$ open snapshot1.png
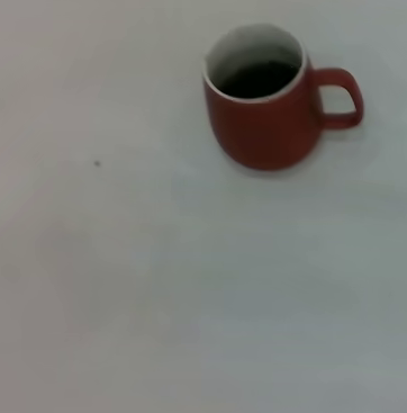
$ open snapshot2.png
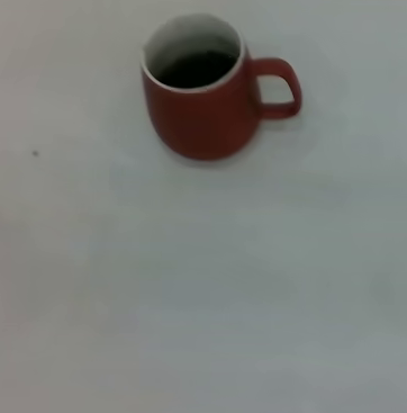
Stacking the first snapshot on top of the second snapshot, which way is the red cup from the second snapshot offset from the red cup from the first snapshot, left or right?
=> Left
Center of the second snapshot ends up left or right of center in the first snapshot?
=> Right
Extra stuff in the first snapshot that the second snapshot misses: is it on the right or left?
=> Left
